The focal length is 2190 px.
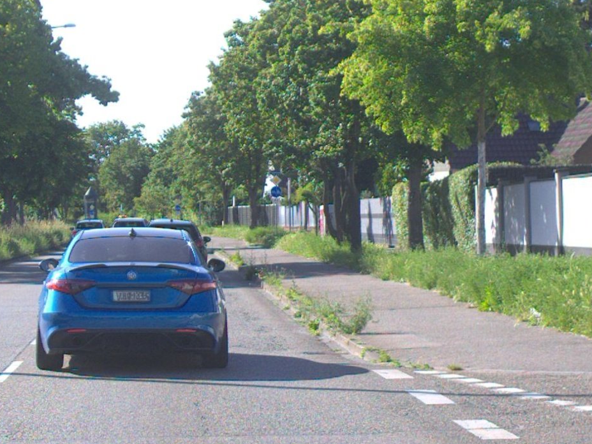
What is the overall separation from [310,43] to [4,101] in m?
10.1

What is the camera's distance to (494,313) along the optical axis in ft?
102

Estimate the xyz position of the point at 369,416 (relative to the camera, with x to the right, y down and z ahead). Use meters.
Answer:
(0.54, 1.43, 16.21)

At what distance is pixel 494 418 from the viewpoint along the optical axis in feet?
52.0

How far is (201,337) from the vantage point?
20.0m

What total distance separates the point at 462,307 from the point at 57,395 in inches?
594

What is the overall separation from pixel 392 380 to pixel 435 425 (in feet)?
15.4

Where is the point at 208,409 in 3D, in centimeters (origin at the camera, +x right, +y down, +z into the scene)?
(-67, 143, 1684)

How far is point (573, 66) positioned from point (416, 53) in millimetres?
2799

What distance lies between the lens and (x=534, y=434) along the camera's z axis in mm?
14471

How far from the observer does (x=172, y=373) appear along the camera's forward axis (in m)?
20.9

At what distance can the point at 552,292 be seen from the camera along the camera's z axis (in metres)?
27.8

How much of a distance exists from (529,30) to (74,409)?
69.9 ft

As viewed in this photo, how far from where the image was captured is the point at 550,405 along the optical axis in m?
16.9

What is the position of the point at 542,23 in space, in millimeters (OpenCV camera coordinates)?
(4119, -3302, 36853)

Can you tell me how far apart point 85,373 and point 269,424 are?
18.8ft

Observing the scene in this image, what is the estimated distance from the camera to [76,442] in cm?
1455

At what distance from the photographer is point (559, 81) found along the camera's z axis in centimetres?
3861
